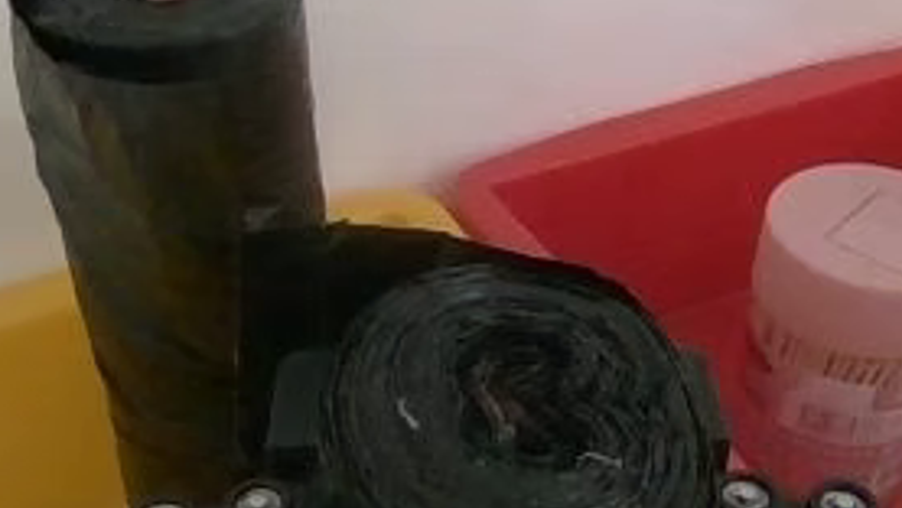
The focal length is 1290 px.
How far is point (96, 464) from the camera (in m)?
0.323
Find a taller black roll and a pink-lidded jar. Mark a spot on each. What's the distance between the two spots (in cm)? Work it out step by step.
Taller black roll: at (157, 34), depth: about 19.6 cm
Pink-lidded jar: at (867, 252), depth: about 29.8 cm
Offset in the image plane: about 14.5 cm
Depth offset = 29.8 - 19.6 = 10.2 cm
Total distance = sqrt(offset in the image plane^2 + depth offset^2) = sqrt(14.5^2 + 10.2^2) = 17.7 cm
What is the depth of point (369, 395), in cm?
14.6
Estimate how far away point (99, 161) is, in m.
0.204
